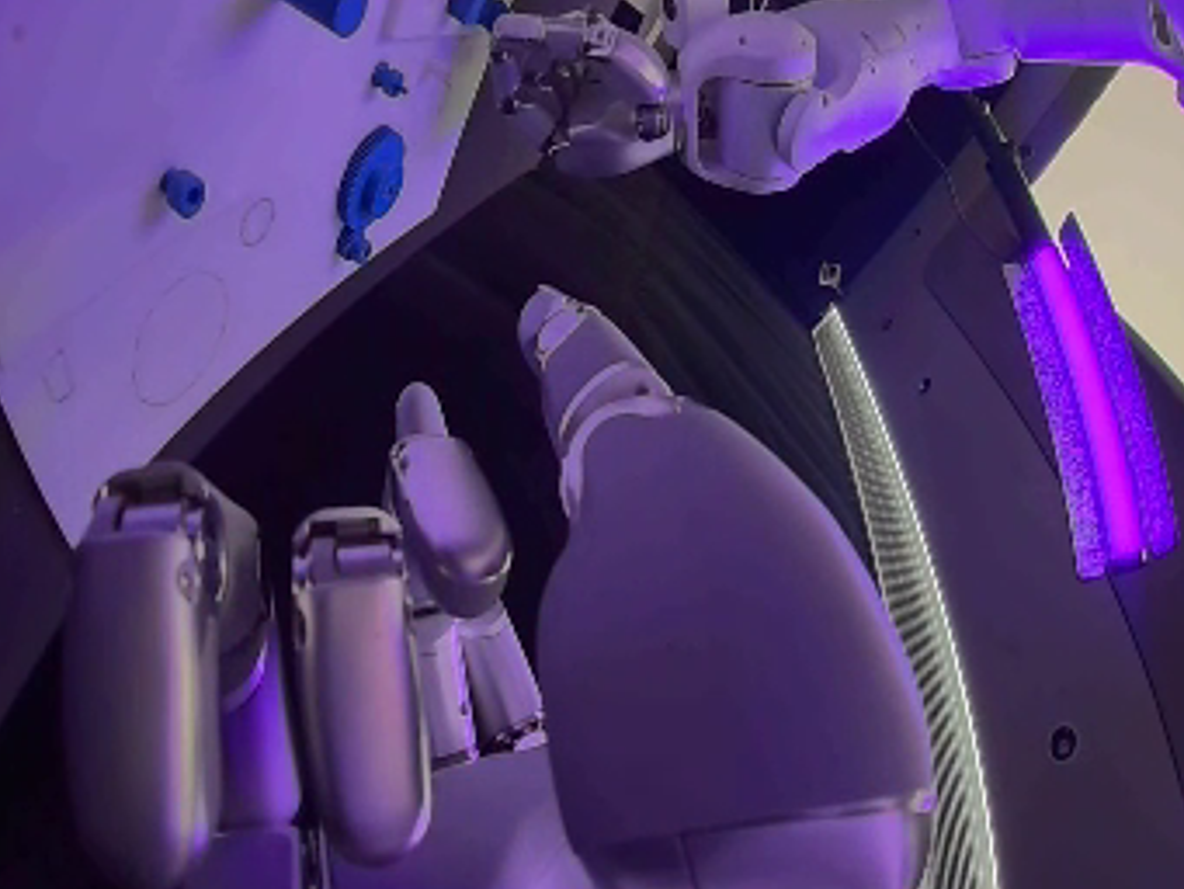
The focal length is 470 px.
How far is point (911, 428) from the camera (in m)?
1.987
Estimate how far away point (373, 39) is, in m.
0.197
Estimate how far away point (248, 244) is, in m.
0.201
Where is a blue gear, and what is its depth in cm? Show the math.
Position in the image: (376, 171)
Opposite edges: (338, 251), (395, 132)
Size in the image = √((395 - 338)² + (251 - 132)²) = 132 px
Physical size ≈ 7.6 cm
Depth = focal length · physical size / size in the image = 470 · 7.6 / 132 = 27.1 cm
